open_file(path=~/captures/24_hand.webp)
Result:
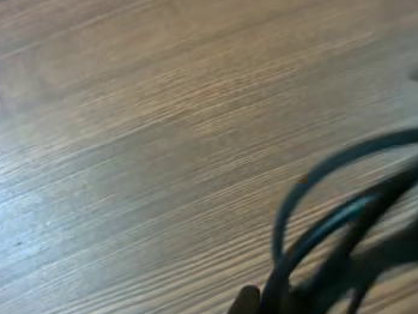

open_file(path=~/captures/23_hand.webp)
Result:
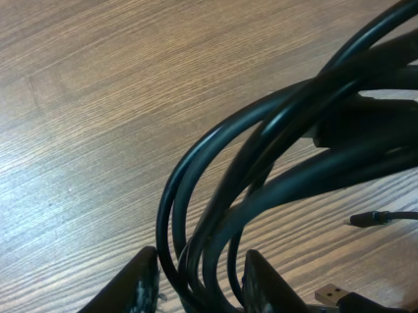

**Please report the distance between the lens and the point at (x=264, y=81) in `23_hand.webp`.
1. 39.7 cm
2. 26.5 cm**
1

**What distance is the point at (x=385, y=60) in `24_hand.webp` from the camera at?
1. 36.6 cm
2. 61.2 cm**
1

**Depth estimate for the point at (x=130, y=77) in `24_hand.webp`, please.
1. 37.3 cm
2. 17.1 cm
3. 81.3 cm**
1

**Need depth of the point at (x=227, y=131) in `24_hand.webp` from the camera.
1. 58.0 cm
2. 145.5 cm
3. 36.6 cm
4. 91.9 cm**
3

